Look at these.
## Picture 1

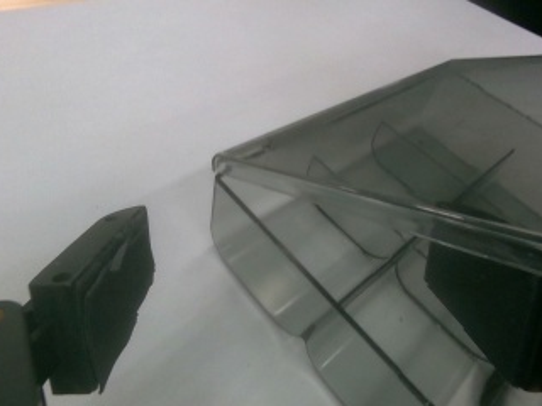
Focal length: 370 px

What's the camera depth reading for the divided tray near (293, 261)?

It's about 119 millimetres away.

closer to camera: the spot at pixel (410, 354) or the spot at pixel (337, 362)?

Closer: the spot at pixel (337, 362)

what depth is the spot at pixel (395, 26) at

384 millimetres.

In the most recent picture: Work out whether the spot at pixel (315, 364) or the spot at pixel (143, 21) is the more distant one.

The spot at pixel (143, 21) is farther.

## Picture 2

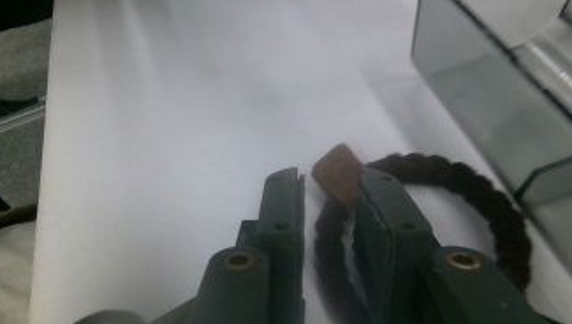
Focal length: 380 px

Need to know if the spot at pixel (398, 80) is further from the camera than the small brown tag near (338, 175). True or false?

True

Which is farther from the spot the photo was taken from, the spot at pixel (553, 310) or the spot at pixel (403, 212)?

The farther one is the spot at pixel (553, 310).

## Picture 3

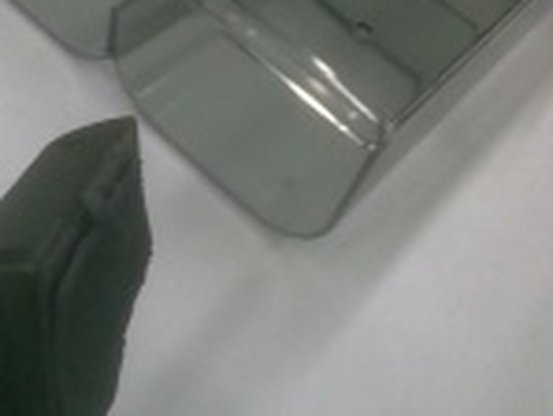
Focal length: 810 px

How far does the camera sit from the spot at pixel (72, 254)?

Maybe 74 millimetres.

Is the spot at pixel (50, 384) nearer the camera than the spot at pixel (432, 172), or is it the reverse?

The spot at pixel (50, 384).

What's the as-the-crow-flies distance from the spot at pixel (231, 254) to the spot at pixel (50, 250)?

Approximately 99 millimetres.

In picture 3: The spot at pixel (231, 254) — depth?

About 168 millimetres from the camera.

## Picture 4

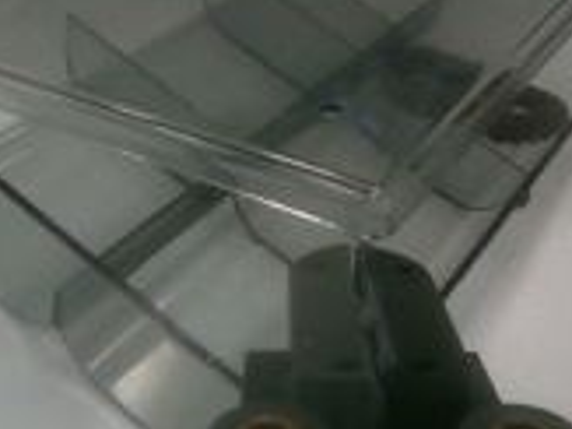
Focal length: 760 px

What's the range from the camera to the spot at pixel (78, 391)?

Around 166 millimetres.

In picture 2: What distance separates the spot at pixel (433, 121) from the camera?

Roughly 132 millimetres from the viewpoint.

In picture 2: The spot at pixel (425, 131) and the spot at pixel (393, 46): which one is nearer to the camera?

Looks like the spot at pixel (425, 131).

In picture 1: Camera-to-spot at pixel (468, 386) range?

Roughly 152 millimetres from the viewpoint.

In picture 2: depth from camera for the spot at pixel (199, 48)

176 millimetres from the camera.

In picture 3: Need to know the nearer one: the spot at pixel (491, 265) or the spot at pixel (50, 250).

Should be the spot at pixel (50, 250).

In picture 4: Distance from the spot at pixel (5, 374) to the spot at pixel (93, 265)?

About 47 millimetres apart.

